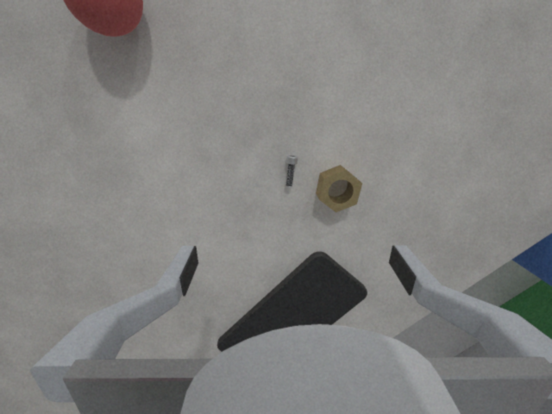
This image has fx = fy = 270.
> The phone is on the left or the right of the end effector?
A) right
B) left
A
> If the gripper moves 20cm in the direction it points, is it still short of the nut, or not?
A) Yes
B) No
B
> Estimate how much forward motion is left before the fingertips draw even with the bolt.
A) 15.9cm
B) 24.4cm
C) 10.3cm
C
> Figure out whether the nut lies left or right of the hand.
A) right
B) left
A
> gripper-frame offset to pixel 46,110?
A) right: 17.9cm, then down: 5.6cm, then forward: 10.4cm
B) left: 17.9cm, then down: 5.6cm, then forward: 10.4cm
C) left: 17.9cm, then up: 5.6cm, then forward: 10.4cm
D) right: 17.9cm, then up: 5.6cm, then forward: 10.4cm
C
> How far from the camera would you say the phone is?
A) 63.4cm
B) 27.5cm
C) 96.1cm
D) 41.7cm
B
> Going 21cm along the direction the fingers point: short of pixel 504,247 still?
A) No
B) Yes
A
